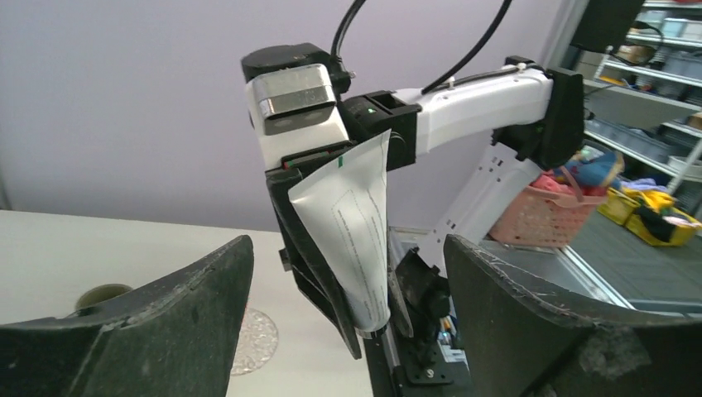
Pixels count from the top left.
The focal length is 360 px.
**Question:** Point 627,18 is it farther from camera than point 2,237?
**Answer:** yes

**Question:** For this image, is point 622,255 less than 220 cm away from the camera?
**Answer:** no

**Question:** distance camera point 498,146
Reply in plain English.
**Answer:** Point 498,146 appears at a camera distance of 46.0 cm.

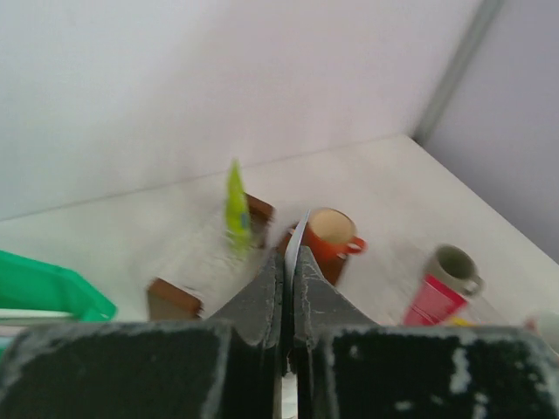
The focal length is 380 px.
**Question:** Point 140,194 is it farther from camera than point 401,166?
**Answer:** no

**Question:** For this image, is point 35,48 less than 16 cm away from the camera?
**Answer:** no

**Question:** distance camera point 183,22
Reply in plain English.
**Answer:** Point 183,22 appears at a camera distance of 44.6 cm.

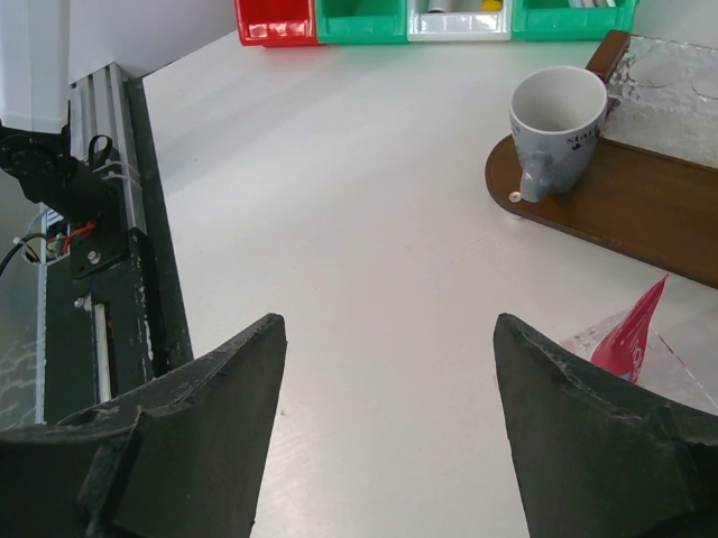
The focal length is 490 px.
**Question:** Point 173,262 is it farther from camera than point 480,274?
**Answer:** yes

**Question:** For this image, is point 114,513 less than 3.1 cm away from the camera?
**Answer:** no

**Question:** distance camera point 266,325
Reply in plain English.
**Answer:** Point 266,325 appears at a camera distance of 13.2 cm.

